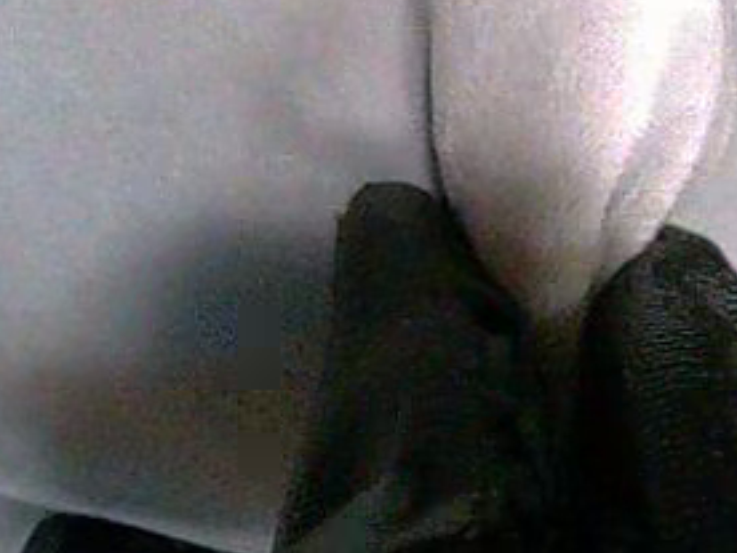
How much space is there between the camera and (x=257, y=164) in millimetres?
99

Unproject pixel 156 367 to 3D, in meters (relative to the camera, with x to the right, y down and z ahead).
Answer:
(-0.020, 0.009, 0.109)

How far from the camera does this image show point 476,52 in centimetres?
8.3

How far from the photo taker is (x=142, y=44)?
10.0cm

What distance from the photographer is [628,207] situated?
0.077 metres

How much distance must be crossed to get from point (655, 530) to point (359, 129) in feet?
0.149

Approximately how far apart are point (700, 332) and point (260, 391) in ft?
0.153

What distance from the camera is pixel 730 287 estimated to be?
7.5 centimetres

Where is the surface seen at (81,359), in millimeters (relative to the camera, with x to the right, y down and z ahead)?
(-28, 8, 112)

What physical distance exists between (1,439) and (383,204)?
0.189ft

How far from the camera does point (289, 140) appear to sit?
0.320 ft

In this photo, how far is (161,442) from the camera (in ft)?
0.367

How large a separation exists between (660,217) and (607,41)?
0.014m

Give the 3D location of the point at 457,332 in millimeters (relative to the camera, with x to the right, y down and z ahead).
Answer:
(6, 3, 70)

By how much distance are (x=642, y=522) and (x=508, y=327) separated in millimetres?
16

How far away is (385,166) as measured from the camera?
0.307 feet

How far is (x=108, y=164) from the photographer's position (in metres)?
0.104

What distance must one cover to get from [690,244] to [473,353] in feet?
0.065

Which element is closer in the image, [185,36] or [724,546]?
[724,546]

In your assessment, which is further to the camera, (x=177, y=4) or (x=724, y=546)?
(x=177, y=4)
